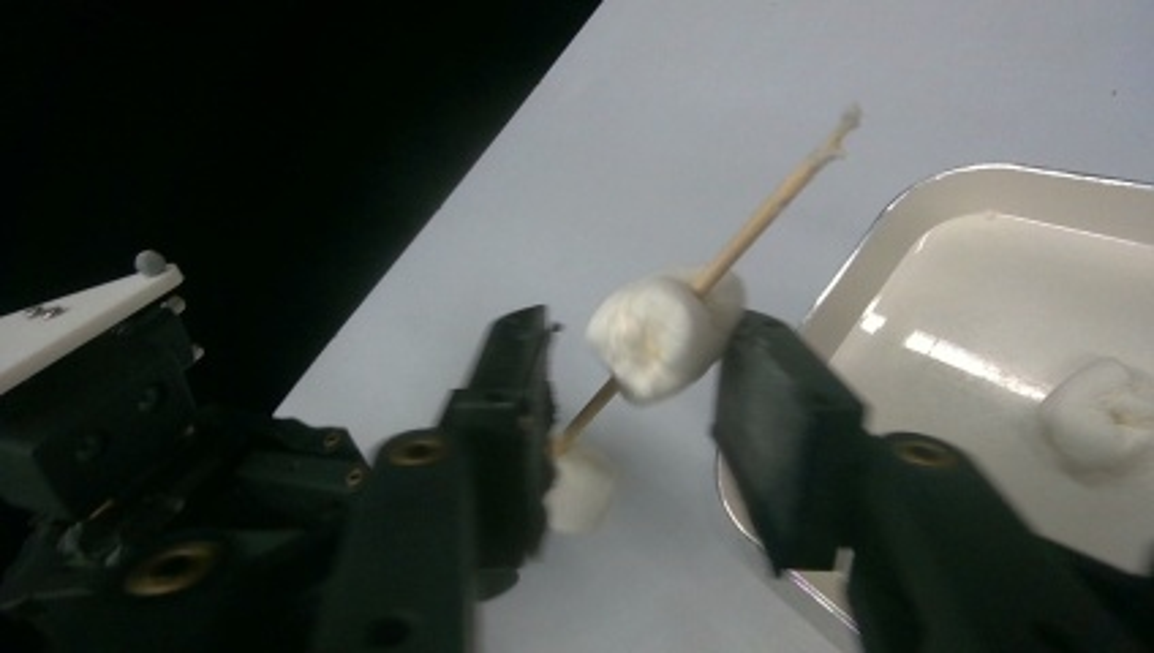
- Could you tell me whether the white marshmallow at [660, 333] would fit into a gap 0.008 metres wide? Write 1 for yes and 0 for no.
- 0
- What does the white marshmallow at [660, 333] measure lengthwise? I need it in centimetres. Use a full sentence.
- The physical length of the white marshmallow at [660, 333] comes to roughly 2.9 centimetres.
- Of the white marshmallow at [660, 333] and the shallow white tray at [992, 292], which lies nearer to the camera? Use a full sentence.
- Depth-wise, of the white marshmallow at [660, 333] and the shallow white tray at [992, 292], the nearer is the white marshmallow.
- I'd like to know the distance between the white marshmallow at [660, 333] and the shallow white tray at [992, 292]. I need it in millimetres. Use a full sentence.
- The shallow white tray at [992, 292] lies at a distance from the white marshmallow at [660, 333] of about 162 millimetres.
